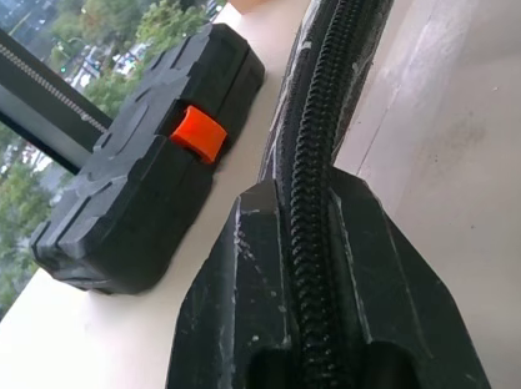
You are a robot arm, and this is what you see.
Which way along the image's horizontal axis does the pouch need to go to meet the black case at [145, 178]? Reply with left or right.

Left

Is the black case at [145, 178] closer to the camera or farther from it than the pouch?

Farther

